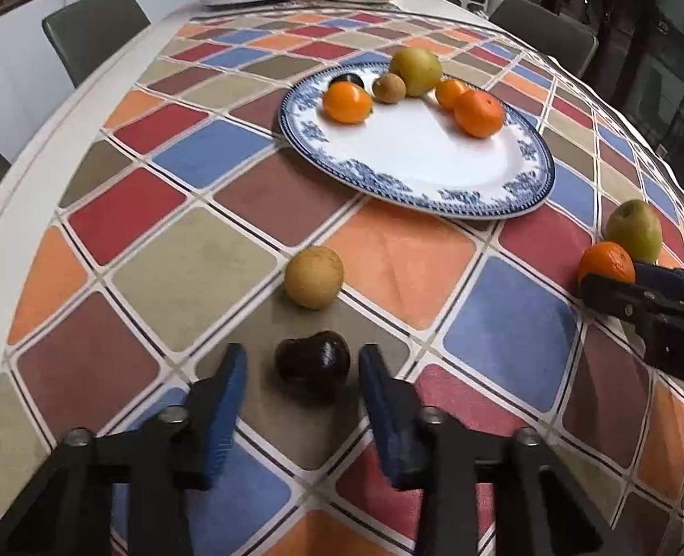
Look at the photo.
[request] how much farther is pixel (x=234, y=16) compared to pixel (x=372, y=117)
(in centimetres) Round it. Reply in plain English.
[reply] How much farther pixel (x=234, y=16) is than pixel (x=372, y=117) from the camera: 23 cm.
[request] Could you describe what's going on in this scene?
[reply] A table with a colorful diamond-patterned covering has an oval blue-and-white plate with several round, fruit-like items on it. More round items sit directly on the table, including a shiny dark one between the black gripper's fingers, and part of another black device is visible at the right. Dark chairs stand around the far side of the table.
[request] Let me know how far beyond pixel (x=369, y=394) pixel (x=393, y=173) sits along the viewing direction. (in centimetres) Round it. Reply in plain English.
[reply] With pixel (x=369, y=394) set to zero depth, pixel (x=393, y=173) sits at 9 cm.
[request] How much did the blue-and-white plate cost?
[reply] I can't tell what the plate cost from a photo.
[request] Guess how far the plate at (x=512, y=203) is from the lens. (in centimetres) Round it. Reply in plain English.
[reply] The picture puts the plate at (x=512, y=203) at a depth of 18 cm.
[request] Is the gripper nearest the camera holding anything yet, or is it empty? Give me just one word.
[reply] Empty
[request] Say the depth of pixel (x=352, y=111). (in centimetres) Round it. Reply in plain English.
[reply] Relative to the camera, pixel (x=352, y=111) sits at a depth of 21 cm.
